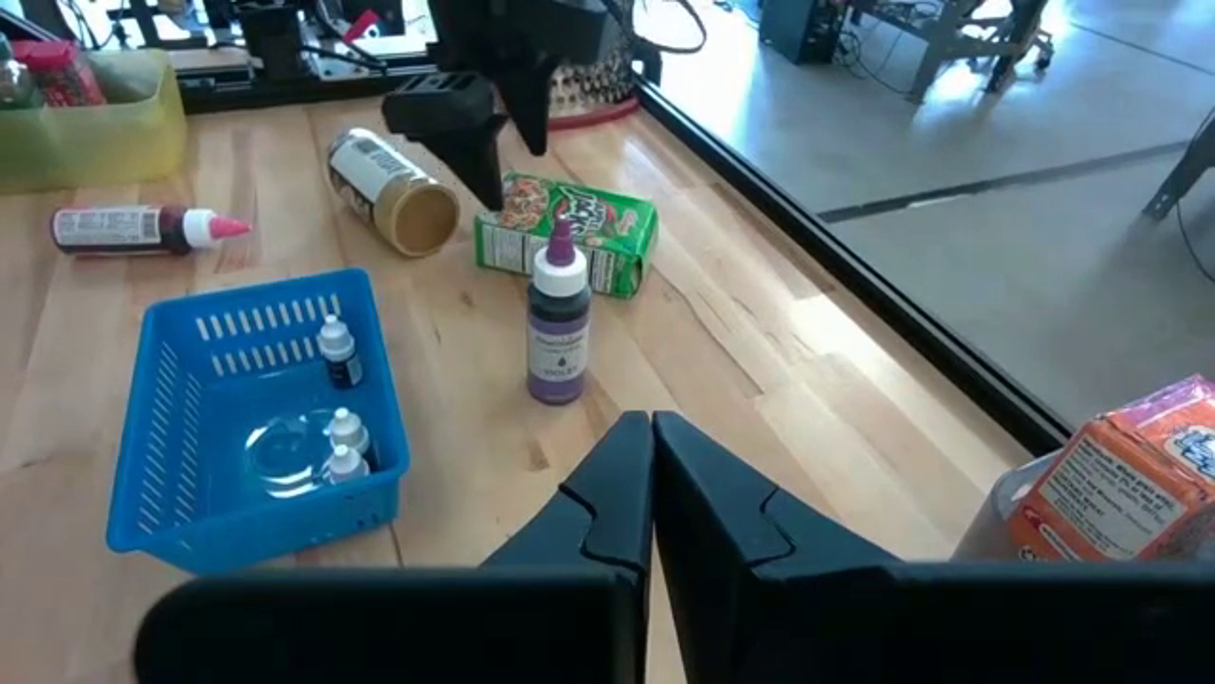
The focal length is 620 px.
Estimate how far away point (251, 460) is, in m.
0.33
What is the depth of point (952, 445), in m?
0.37
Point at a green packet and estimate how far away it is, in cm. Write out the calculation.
Location: (614, 219)
Opposite edges: (479, 215), (650, 252)
Size in pixels = √((650 - 479)² + (252 - 215)²) = 175 px
Physical size ≈ 12.4 cm
Distance = focal length × physical size / size in pixels = 620 × 12.4 / 175 = 43.9 cm
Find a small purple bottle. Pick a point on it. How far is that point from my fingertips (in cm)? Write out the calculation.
Where the fingertips would meet: pixel (664, 442), depth ≈ 10.9 cm
Small purple bottle: pixel (559, 293), depth ≈ 31.8 cm
Ahead = object depth - fingertip depth = 31.8 - 10.9 = 20.9 cm
Right of the fingertips ≈ -3.4 cm
Down from the fingertips ≈ -4.1 cm
Total distance = √(ahead² + right² + down²) = √(20.9² + (-3.4)² + (-4.1)²) = 21.6 cm
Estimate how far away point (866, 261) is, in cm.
47.8
